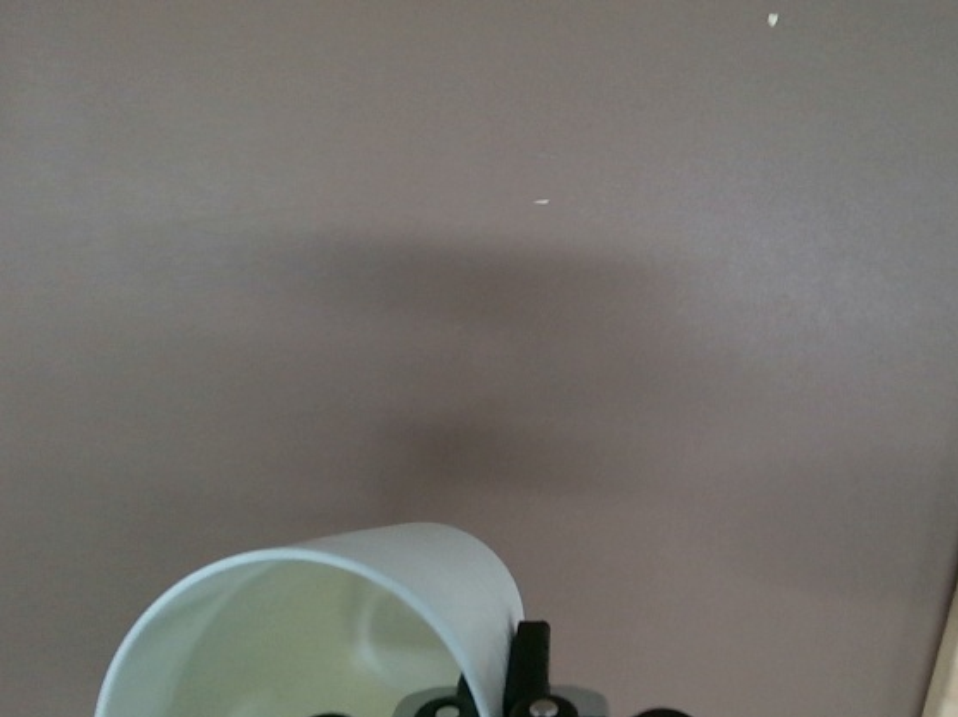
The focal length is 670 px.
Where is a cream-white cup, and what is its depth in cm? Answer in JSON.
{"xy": [346, 623], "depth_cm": 19.3}
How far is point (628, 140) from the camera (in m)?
0.31
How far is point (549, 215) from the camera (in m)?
0.32
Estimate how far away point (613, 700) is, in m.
0.36
